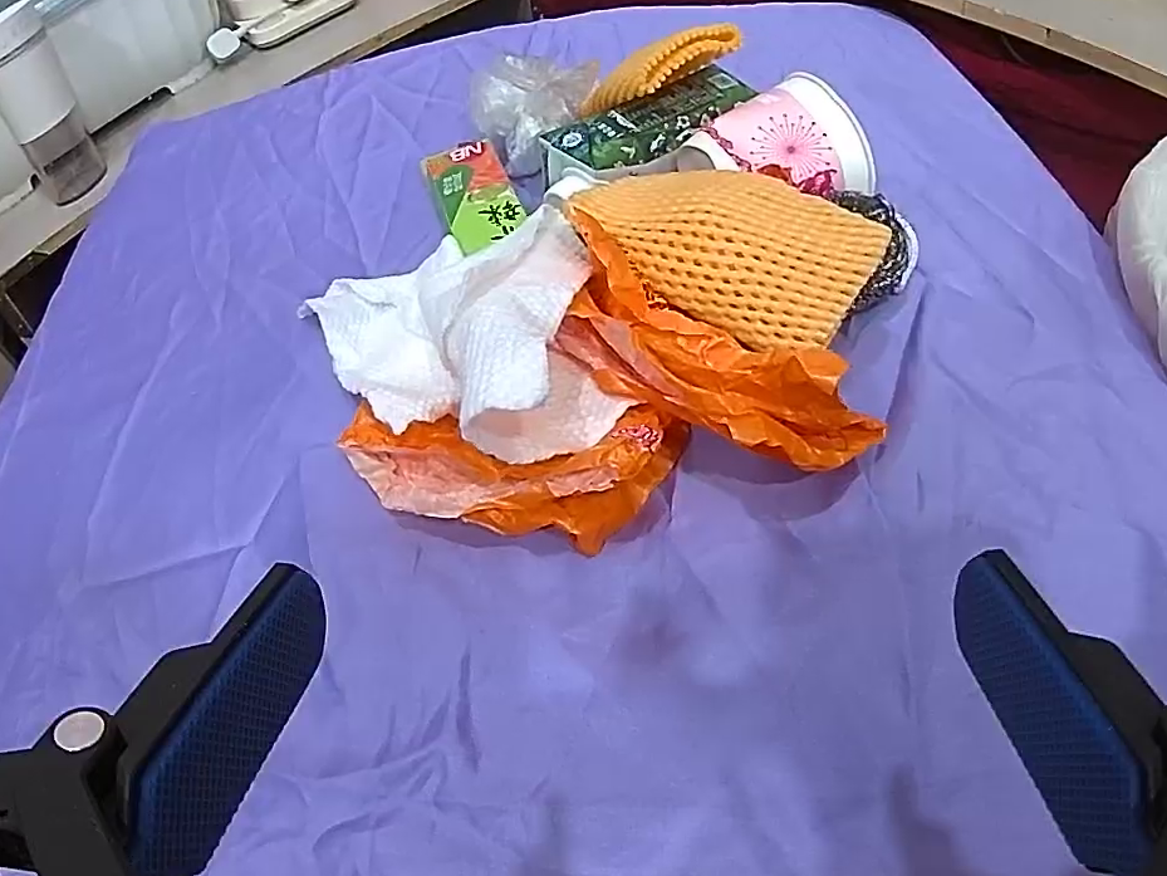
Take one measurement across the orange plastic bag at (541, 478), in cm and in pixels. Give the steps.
Actual span ≈ 12.1 cm
Endpoints: (360, 477), (662, 479)
Apparent span = √((662 - 360)² + (479 - 477)²) = 302 px
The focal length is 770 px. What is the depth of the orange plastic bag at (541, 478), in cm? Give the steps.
Depth = focal length × actual span / apparent span = 770 × 12.1 / 302 = 30.9 cm
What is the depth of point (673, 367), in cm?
27.6
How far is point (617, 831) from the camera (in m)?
0.210
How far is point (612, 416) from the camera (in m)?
0.286
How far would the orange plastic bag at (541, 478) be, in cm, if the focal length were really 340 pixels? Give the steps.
Depth = focal length × actual span / apparent span = 340 × 12.1 / 302 = 13.6 cm
